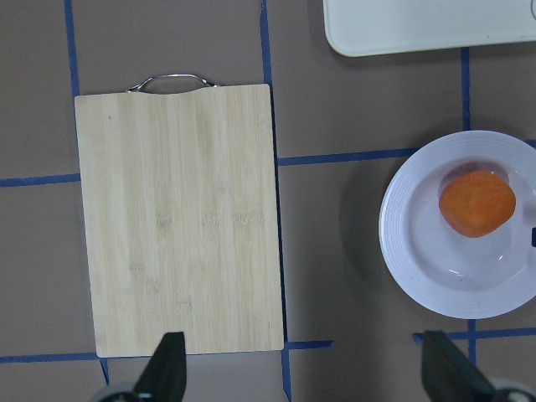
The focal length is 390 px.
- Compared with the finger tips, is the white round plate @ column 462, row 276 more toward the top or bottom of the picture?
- top
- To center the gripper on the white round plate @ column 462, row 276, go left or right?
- right
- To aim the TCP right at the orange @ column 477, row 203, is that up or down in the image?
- up
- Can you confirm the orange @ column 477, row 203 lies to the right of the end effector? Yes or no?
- yes
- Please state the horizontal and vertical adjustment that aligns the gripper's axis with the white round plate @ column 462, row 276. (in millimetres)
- 222 millimetres to the right / 70 millimetres down
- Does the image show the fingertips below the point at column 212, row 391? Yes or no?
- no
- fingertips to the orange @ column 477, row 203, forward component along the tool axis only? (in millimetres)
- around 261 millimetres
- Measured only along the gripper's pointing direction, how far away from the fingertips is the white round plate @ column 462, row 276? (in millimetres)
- around 314 millimetres
